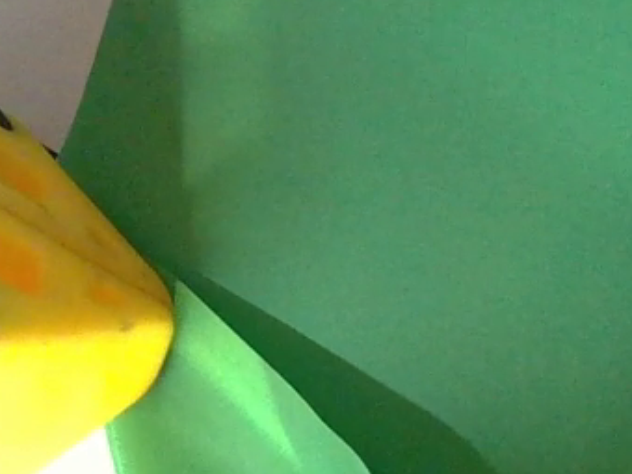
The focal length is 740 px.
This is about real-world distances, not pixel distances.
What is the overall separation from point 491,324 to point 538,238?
0.01 meters

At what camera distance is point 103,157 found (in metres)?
0.12

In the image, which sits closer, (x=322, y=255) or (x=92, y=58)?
(x=322, y=255)

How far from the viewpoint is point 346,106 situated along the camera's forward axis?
0.10m

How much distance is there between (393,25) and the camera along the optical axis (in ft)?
0.32

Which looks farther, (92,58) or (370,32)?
(92,58)

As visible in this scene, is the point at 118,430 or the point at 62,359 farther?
the point at 118,430

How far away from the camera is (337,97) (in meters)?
0.10

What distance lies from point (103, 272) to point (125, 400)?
0.02 metres

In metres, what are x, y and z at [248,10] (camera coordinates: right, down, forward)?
(-0.009, -0.032, 0.109)

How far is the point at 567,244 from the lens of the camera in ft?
0.28

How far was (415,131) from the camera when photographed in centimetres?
9.5

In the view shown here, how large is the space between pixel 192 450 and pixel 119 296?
0.03 m

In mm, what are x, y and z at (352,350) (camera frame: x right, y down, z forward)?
(5, 15, 96)

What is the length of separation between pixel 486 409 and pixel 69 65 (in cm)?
8.7

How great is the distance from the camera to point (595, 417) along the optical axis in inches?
3.18

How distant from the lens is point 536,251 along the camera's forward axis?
0.09 metres

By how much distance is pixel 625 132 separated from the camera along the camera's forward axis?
0.08 m

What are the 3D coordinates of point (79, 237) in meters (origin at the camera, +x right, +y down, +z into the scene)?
(-0.032, 0.000, 0.101)

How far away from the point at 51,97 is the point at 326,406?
71mm
